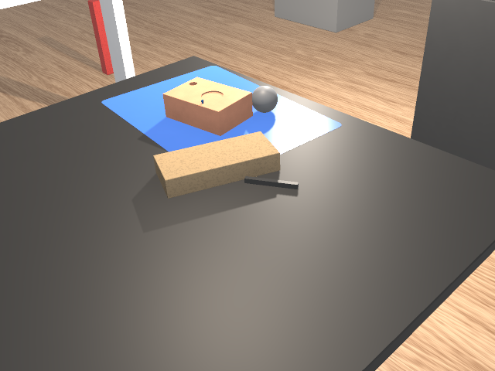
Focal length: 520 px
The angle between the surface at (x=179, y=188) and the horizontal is 90 deg.
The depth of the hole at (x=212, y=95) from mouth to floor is 0.3 cm.
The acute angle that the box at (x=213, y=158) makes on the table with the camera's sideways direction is 21 deg.
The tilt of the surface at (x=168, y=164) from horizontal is 0 deg.
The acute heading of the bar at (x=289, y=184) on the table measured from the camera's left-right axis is 15 deg.
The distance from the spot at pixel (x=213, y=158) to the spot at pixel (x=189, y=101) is 24.4 cm.
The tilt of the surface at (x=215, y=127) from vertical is 0 deg.
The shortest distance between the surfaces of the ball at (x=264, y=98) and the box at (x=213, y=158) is 15.1 cm.
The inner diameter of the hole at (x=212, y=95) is 5.4 cm.
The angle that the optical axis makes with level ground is 34 deg.
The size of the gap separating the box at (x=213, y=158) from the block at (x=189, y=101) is 9.2 cm.
